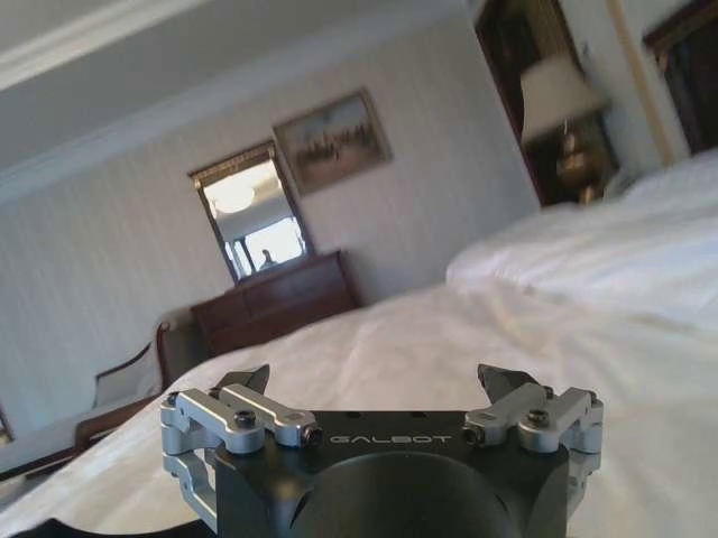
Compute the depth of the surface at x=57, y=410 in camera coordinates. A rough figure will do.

Seen from the camera, the surface at x=57, y=410 lies at a depth of 144 inches.

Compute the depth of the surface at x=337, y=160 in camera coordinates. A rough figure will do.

Seen from the camera, the surface at x=337, y=160 lies at a depth of 136 inches.

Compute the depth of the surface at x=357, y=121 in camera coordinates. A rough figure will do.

Seen from the camera, the surface at x=357, y=121 lies at a depth of 135 inches.

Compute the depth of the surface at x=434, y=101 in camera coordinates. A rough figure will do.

Seen from the camera, the surface at x=434, y=101 lies at a depth of 133 inches.

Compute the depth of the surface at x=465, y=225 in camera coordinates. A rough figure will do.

Seen from the camera, the surface at x=465, y=225 lies at a depth of 135 inches.

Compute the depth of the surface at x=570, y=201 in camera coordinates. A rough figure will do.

Seen from the camera, the surface at x=570, y=201 lies at a depth of 124 inches.

